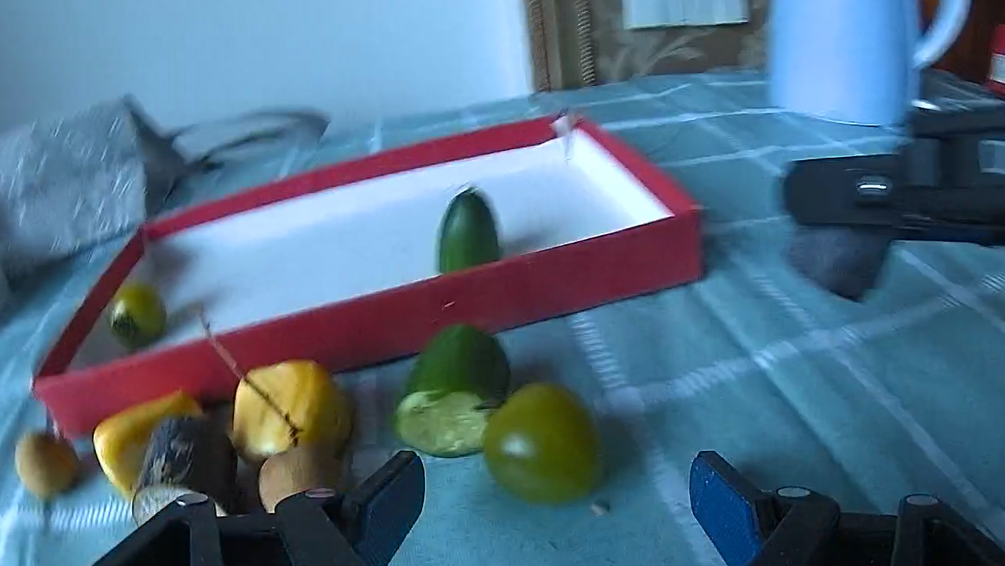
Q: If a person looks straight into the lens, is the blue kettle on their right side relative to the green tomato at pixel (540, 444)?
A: No
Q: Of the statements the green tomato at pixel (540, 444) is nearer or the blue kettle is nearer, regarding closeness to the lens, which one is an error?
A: The blue kettle is nearer
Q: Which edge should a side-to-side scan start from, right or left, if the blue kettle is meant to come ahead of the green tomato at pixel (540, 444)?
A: Right
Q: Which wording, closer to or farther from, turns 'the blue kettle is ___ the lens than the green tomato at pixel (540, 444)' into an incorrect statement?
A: Closer to
